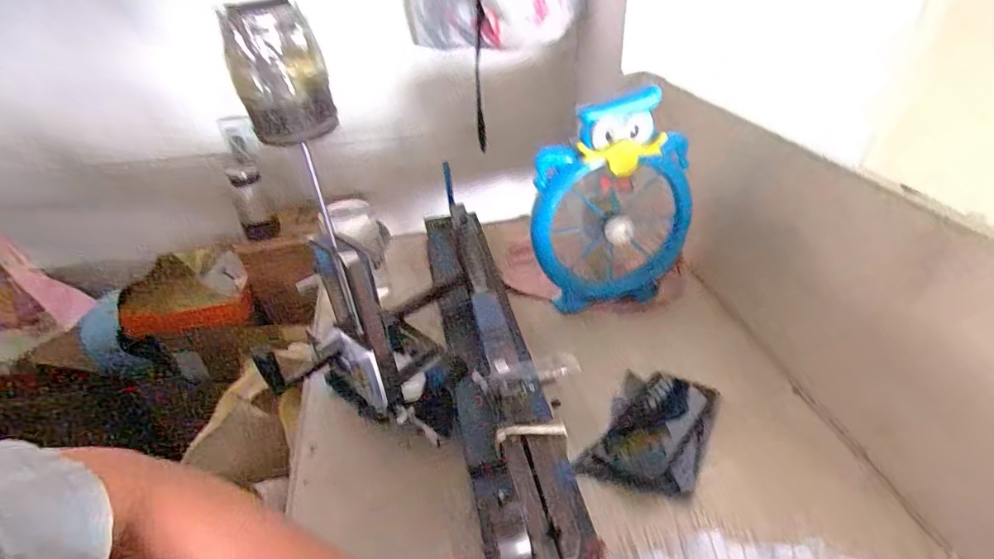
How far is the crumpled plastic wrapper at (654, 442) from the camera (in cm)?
56.2
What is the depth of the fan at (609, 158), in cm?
71.0
